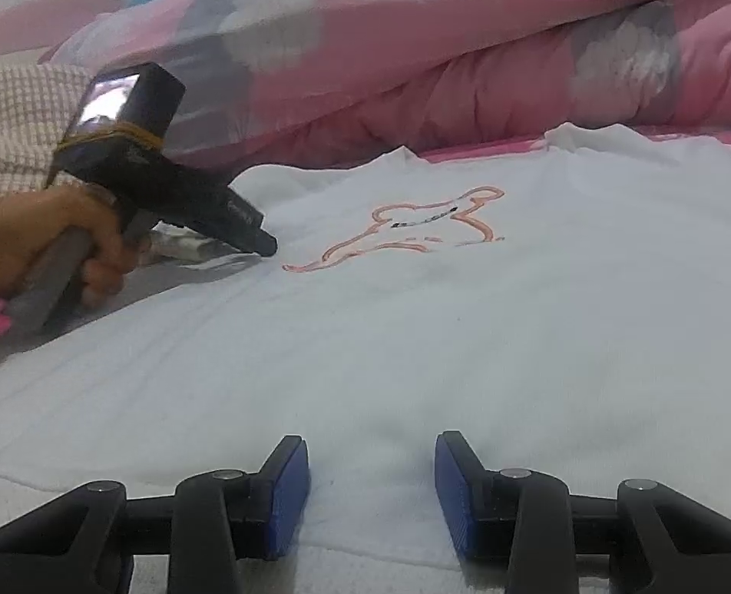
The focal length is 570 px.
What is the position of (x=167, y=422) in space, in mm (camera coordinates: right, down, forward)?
(-62, 39, 171)

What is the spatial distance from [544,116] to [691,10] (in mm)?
234

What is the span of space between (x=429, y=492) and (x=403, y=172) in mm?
468

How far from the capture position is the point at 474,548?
0.302 feet

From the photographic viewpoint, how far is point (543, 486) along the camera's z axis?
3.51 inches

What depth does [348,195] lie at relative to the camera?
1.691 feet

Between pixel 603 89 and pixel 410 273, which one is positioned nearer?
pixel 410 273

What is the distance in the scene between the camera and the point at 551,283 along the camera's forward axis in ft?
0.763

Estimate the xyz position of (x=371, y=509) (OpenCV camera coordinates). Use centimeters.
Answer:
(0.1, 4.9, 12.5)

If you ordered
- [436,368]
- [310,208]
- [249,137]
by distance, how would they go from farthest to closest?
[249,137], [310,208], [436,368]

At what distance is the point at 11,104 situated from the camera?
0.595 metres

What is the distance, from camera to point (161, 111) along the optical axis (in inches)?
13.20

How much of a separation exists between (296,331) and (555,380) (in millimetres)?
113

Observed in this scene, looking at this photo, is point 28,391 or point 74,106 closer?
point 28,391

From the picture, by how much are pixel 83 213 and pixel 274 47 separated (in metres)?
0.388

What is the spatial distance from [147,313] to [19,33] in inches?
53.91

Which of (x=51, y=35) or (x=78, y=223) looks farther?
(x=51, y=35)

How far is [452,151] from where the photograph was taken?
2.105 feet

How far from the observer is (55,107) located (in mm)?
627

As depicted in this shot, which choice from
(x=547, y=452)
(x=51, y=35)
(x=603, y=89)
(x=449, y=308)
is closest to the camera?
(x=547, y=452)

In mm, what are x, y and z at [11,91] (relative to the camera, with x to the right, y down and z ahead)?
(-451, -264, 597)

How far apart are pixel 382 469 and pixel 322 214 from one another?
348mm

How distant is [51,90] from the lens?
628mm
